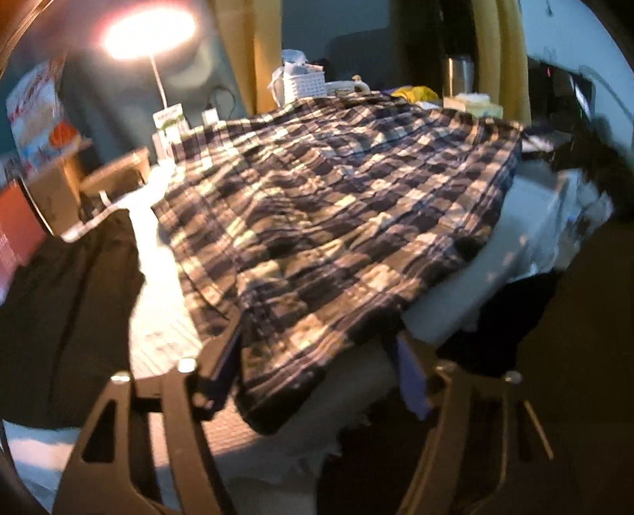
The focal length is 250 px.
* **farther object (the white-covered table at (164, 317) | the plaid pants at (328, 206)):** The plaid pants.
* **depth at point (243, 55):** 40.4 cm.
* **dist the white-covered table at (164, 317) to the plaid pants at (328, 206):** 15.5 cm.
